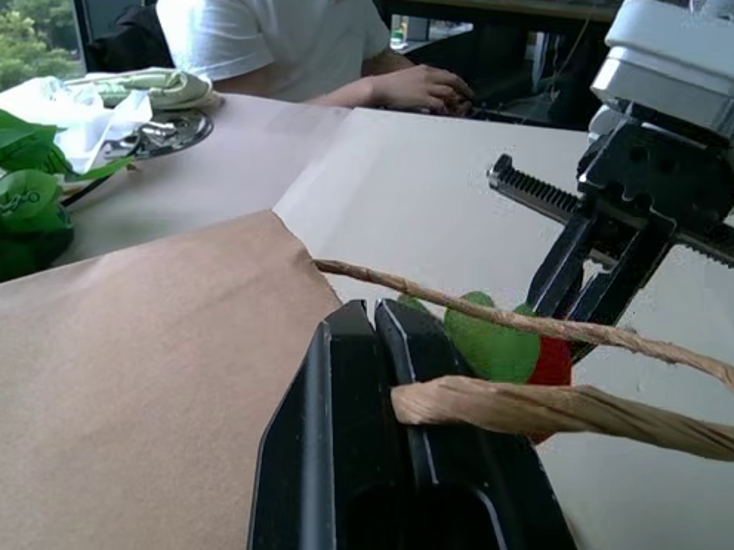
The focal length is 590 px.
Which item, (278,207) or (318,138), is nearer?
(278,207)

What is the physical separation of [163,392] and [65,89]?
0.535 m

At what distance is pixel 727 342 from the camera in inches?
13.71

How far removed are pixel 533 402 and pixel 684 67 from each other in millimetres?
141

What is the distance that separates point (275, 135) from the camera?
24.37 inches

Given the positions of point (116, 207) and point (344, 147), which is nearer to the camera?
point (116, 207)

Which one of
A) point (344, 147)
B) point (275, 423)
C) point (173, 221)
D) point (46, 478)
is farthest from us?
point (344, 147)

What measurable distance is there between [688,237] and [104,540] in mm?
184

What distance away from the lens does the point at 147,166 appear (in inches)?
20.91

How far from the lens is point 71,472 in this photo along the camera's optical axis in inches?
5.89

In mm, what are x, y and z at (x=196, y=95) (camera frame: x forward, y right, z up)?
(671, -198, 209)

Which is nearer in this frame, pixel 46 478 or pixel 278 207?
pixel 46 478

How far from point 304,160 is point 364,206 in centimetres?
11.4

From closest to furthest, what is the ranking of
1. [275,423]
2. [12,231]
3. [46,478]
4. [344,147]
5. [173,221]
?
1. [275,423]
2. [46,478]
3. [12,231]
4. [173,221]
5. [344,147]

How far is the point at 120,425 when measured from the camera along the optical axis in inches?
6.34

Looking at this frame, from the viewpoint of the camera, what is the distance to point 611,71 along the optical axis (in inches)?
7.01

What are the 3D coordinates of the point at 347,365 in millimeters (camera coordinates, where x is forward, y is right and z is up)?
(70, -2, -11)

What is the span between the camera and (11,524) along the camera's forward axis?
13.8 centimetres

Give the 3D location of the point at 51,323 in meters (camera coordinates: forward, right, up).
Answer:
(0.196, -0.110, -0.017)

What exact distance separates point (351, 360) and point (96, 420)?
12.3cm

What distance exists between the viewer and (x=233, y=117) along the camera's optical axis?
0.666 m

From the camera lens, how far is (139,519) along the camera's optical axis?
0.459ft
